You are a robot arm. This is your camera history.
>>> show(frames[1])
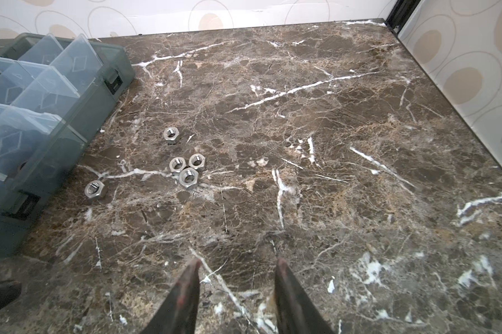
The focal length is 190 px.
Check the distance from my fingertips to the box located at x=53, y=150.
10.3 inches
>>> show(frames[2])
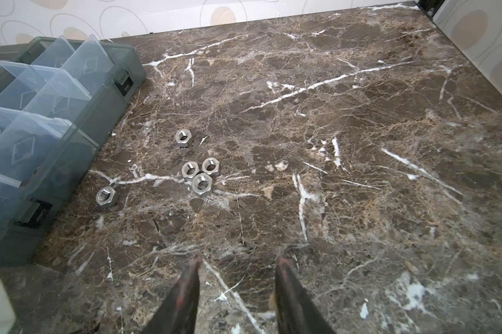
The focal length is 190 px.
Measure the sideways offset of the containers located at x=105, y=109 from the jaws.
7.1 inches left
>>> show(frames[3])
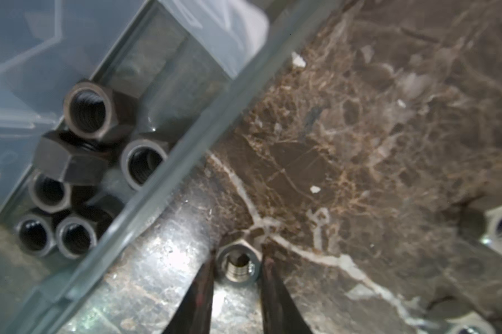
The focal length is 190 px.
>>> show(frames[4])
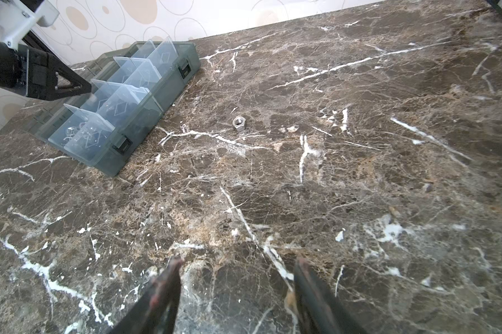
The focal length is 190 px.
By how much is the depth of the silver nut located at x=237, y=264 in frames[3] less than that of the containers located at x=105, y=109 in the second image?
6.3 inches
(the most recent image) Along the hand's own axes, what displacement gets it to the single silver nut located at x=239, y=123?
0.1 inches right, 0.3 inches up and 9.6 inches forward
